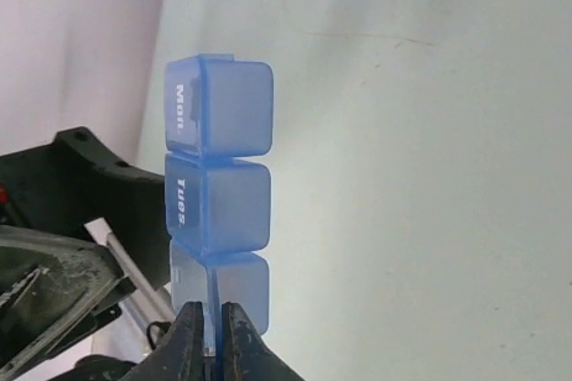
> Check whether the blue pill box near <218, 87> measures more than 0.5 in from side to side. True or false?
true
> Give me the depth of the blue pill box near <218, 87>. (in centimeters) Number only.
14.5
